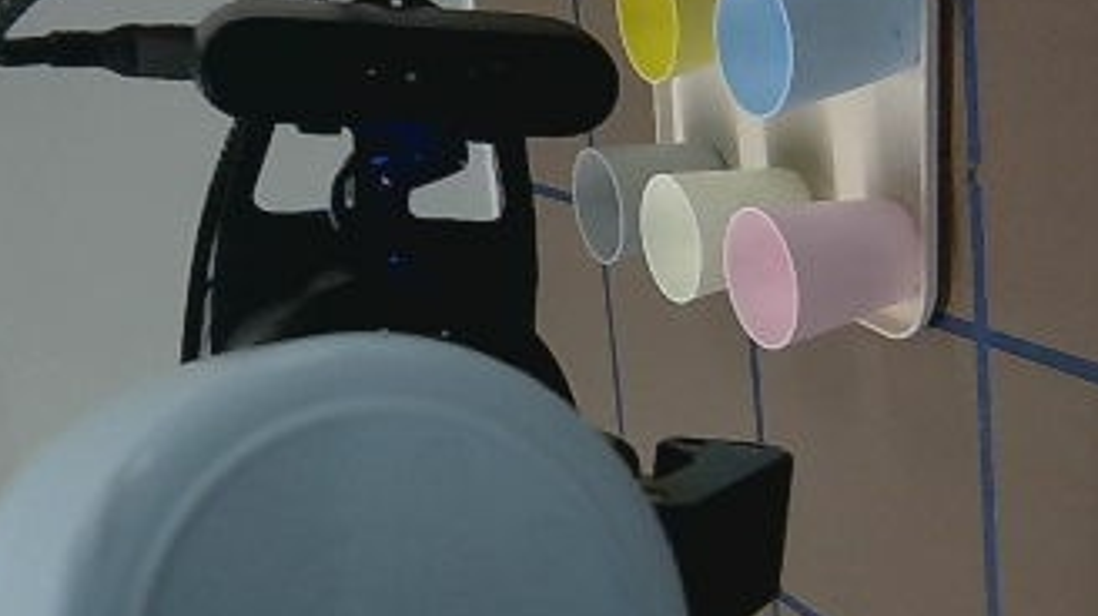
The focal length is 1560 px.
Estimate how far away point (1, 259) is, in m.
2.289
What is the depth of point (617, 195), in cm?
98.1
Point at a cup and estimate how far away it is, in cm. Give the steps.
Position in the image: (808, 31)
Endpoints: (718, 40), (918, 40)
Span in the image = 918 − 718 = 200 px
Physical span ≈ 10.0 cm
Distance = focal length × physical span ÷ span in the image = 1560 × 10.0 ÷ 200 = 78.0 cm
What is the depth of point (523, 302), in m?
0.310
